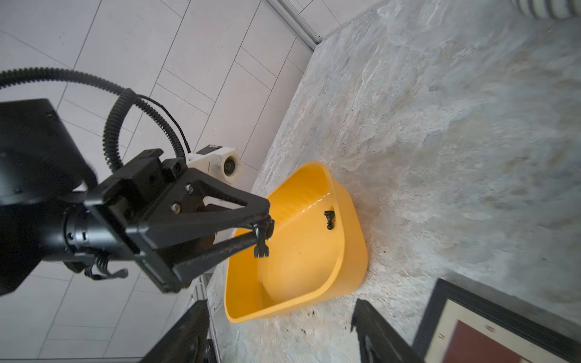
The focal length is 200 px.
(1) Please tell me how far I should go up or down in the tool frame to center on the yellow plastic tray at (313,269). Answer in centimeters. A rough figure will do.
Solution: down by 13 centimeters
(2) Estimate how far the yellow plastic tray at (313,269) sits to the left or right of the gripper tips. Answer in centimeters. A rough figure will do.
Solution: right by 5 centimeters
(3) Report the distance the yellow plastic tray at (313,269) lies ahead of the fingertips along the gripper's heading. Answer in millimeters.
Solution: roughly 152 millimeters
